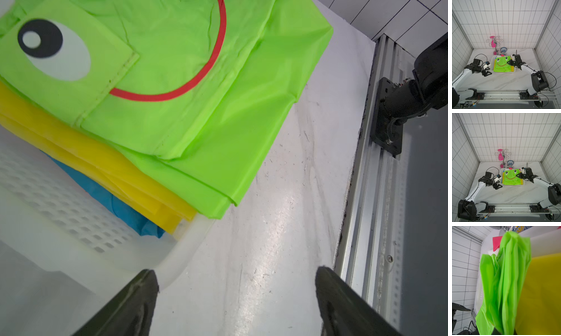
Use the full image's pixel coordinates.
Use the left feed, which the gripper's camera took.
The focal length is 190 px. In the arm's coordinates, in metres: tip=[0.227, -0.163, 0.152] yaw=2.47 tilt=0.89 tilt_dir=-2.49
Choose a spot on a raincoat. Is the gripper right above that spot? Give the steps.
Raincoat: pixel (185, 87)
Going straight down, the gripper lands at: (193, 260)
Offset right in the picture ≈ -0.030 m
Offset up in the picture ≈ 0.132 m
Picture right, in the arm's axes = (cos(yaw), sin(yaw)) = (cos(2.47), sin(2.47)) = (-0.783, 0.622)
Picture up, in the arm's axes = (-sin(yaw), cos(yaw)) = (-0.622, -0.783)
Move = offset right × picture right + offset up × picture up = -0.030 × (-0.783, 0.622) + 0.132 × (-0.622, -0.783) = (-0.059, -0.122) m
Target = tip + move = (0.227, -0.163) + (-0.059, -0.122) = (0.168, -0.285) m
Distance to move = √((-0.059)² + (-0.122)²) = 0.136 m
Lined up (within 0.02 m)? 0.136 ≥ 0.02, so no
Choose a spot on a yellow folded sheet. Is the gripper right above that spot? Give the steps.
Yellow folded sheet: pixel (98, 163)
Going straight down, the gripper lands at: (193, 260)
Offset right in the picture ≈ -0.093 m
Offset up in the picture ≈ 0.073 m
Picture right, in the arm's axes = (cos(yaw), sin(yaw)) = (cos(2.47), sin(2.47)) = (-0.783, 0.622)
Picture up, in the arm's axes = (-sin(yaw), cos(yaw)) = (-0.622, -0.783)
Move = offset right × picture right + offset up × picture up = -0.093 × (-0.783, 0.622) + 0.073 × (-0.622, -0.783) = (0.027, -0.115) m
Target = tip + move = (0.227, -0.163) + (0.027, -0.115) = (0.254, -0.278) m
Distance to move = √(0.027² + (-0.115)²) = 0.118 m
Lined up (within 0.02 m)? 0.118 ≥ 0.02, so no
